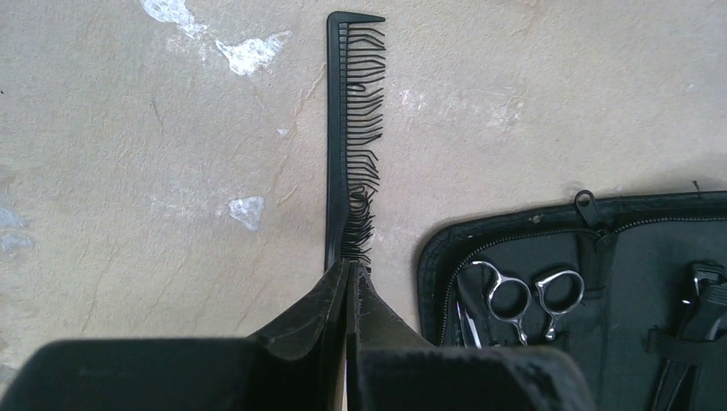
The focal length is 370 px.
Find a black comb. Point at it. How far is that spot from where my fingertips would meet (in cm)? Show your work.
Where the fingertips would meet: at (349, 269), depth ≈ 14.8 cm
Black comb: at (357, 66), depth ≈ 16.0 cm
Forward = object depth − fingertip depth = 16.0 − 14.8 = 1.2 cm
Right of the fingertips ≈ 0.3 cm
Down from the fingertips ≈ -8.6 cm
Total distance = √(forward² + right² + down²) = √(1.2² + 0.3² + (-8.6)²) = 8.7 cm
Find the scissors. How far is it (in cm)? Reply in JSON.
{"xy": [513, 318], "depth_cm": 19.8}
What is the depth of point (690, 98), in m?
0.181
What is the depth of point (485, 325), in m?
0.199
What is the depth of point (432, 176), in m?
0.179
